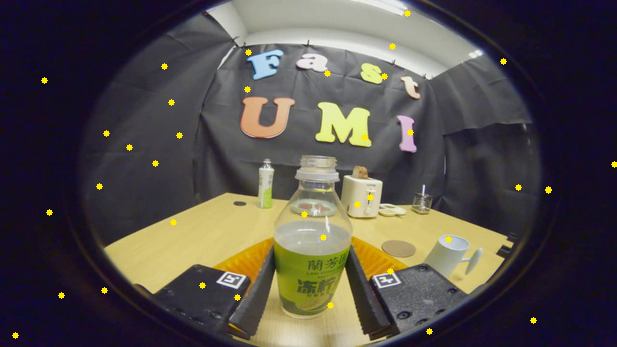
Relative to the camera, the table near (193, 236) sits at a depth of 9.7 inches.
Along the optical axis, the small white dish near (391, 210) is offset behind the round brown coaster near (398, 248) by 13.2 inches.
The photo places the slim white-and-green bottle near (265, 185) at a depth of 22.5 inches.
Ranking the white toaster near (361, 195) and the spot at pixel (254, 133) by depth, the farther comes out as the spot at pixel (254, 133).
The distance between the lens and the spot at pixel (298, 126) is 32.0 inches.
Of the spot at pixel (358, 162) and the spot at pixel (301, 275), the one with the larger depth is the spot at pixel (358, 162).
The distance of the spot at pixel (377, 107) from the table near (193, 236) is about 46.0 inches.
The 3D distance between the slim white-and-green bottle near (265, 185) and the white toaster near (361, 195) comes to 14.3 inches.
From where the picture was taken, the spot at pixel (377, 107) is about 34.5 inches away.
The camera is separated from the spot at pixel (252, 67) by 29.0 inches.
